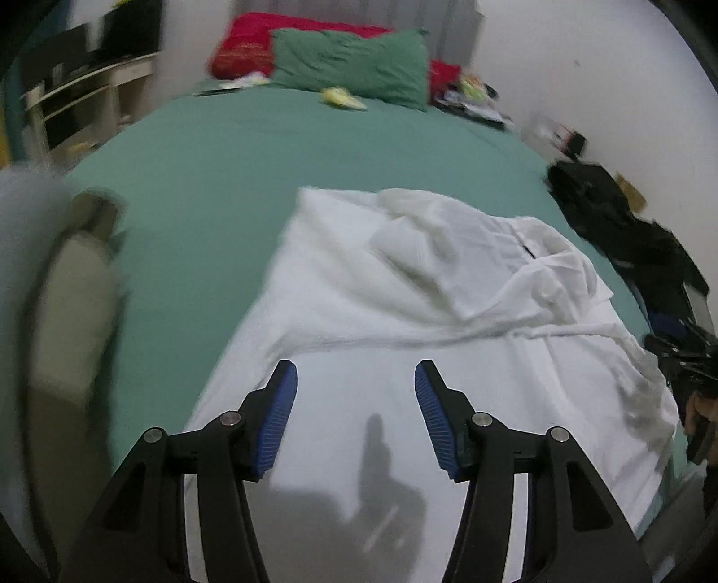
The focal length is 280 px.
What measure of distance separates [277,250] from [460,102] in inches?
47.50

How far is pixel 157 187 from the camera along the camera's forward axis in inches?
11.14

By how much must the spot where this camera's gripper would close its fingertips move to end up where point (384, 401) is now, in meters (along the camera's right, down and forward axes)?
(0.018, 0.035, 0.042)

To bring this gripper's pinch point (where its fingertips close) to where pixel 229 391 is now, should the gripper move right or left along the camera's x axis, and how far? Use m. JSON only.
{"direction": "left", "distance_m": 0.081}

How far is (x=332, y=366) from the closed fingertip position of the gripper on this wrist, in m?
0.056

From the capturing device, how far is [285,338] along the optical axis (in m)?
0.188

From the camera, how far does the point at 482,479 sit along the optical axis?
0.051 m

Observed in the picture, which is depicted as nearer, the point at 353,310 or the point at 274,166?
the point at 353,310

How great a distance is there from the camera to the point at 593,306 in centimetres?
28.5

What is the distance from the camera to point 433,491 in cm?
13.6

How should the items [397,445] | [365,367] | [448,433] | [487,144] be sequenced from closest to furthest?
[448,433]
[397,445]
[365,367]
[487,144]

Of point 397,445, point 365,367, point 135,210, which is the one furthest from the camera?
point 135,210

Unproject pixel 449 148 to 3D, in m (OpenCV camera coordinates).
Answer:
(0.219, -0.348, 0.570)

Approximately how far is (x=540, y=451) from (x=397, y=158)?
479 millimetres

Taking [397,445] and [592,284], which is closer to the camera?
[397,445]

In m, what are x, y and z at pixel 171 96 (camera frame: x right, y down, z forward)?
(-1.168, -1.245, 1.101)

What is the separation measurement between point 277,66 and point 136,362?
1.181 metres

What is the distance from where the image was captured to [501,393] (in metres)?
0.189

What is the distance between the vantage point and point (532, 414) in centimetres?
17.9

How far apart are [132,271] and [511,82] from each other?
2.287 m

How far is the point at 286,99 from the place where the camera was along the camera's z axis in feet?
2.207

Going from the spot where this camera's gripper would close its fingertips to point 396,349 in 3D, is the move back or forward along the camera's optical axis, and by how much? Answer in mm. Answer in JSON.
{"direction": "forward", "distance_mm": 70}

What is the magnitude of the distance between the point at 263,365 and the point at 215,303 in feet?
0.215

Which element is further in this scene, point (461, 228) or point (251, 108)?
point (251, 108)

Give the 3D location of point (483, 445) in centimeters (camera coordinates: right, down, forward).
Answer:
(3.5, 4.2, 6.4)

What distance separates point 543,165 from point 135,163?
46.76 inches

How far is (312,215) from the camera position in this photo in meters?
0.282
